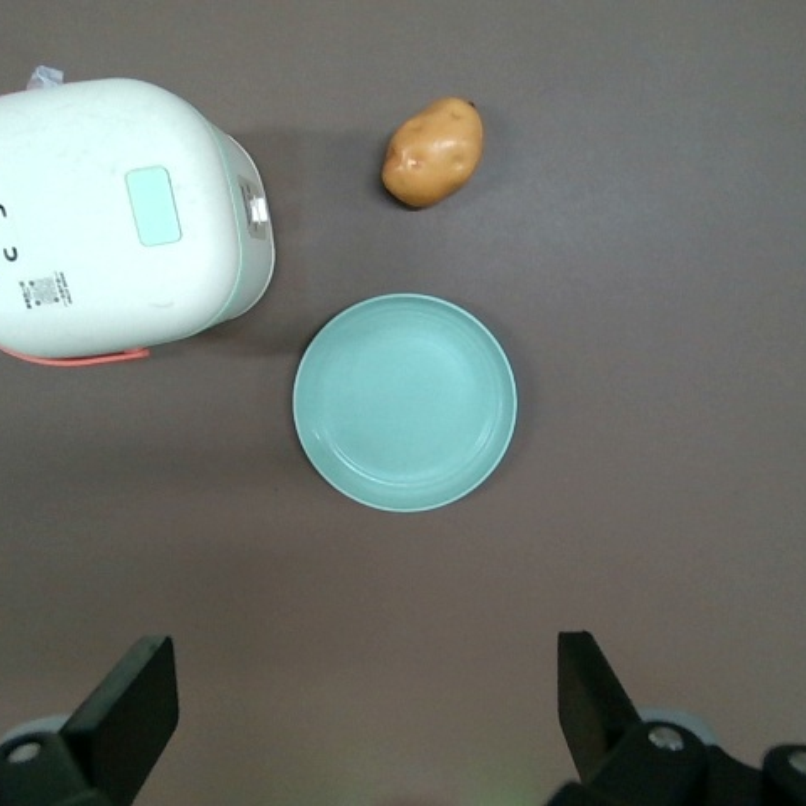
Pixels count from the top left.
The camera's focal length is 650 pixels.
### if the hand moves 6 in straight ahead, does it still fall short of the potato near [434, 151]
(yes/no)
Yes

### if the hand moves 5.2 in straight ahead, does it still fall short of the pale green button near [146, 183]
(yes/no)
Yes

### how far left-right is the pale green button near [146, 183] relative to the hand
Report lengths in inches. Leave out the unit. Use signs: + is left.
6

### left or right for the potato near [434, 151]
right

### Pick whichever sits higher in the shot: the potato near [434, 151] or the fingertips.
The potato near [434, 151]

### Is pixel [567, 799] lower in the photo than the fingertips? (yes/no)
Yes

